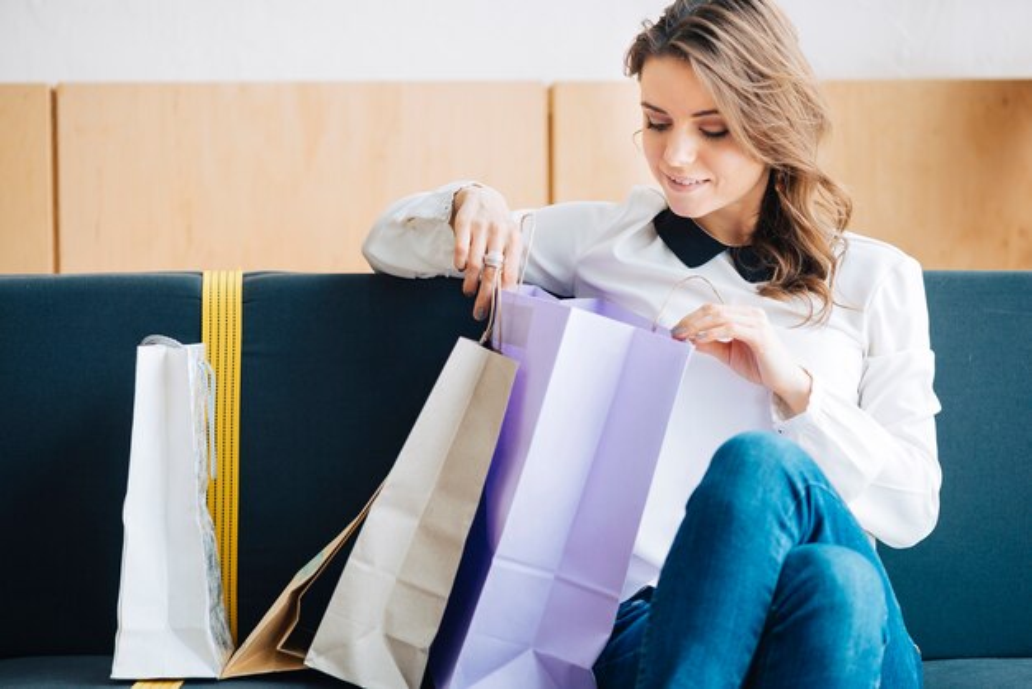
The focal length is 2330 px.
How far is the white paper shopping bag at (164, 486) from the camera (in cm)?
263.3
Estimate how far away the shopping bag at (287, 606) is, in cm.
264.3
